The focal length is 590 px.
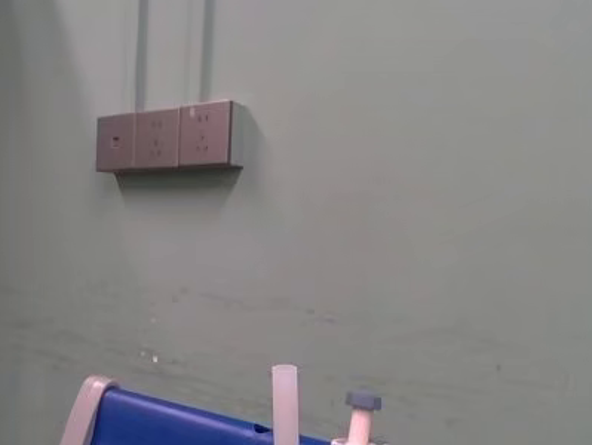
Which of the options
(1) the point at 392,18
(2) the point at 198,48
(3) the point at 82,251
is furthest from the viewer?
(3) the point at 82,251

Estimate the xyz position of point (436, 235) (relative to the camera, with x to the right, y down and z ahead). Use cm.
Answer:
(15.9, 1.5, 68.0)

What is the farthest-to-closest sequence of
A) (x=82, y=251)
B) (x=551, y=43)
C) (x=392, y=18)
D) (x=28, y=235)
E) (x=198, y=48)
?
(x=28, y=235)
(x=82, y=251)
(x=198, y=48)
(x=392, y=18)
(x=551, y=43)

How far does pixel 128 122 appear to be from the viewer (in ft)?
2.891

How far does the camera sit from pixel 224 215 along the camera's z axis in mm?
828

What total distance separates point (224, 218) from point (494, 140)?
36.8 centimetres

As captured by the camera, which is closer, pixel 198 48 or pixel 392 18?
pixel 392 18

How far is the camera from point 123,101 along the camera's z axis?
3.096 feet

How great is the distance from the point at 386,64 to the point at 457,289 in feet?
0.926

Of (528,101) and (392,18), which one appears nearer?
(528,101)

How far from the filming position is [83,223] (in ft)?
3.185

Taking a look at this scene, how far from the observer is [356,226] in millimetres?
728

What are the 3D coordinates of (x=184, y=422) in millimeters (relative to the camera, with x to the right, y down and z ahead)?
(-71, 128, 361)

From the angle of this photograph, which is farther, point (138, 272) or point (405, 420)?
point (138, 272)

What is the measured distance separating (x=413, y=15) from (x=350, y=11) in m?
0.082

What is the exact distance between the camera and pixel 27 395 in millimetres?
1017

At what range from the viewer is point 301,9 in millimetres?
792

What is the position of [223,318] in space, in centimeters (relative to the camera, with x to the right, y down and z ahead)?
(-10.3, 13.5, 81.3)

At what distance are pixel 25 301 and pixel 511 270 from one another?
0.835m

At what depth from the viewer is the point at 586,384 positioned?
591 mm

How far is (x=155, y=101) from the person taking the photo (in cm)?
91.0

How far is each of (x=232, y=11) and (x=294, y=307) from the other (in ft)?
1.412

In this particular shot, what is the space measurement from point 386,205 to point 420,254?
7.2 cm
